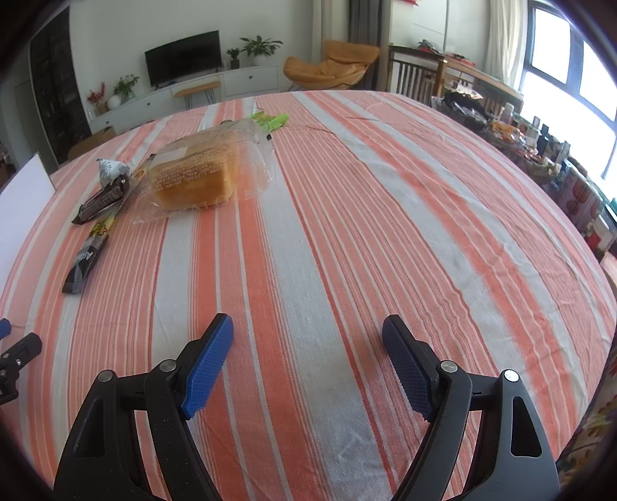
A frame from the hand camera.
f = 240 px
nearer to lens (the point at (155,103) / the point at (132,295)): The point at (132,295).
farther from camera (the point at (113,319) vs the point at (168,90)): The point at (168,90).
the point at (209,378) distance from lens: 79 millimetres.
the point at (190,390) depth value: 61 millimetres.
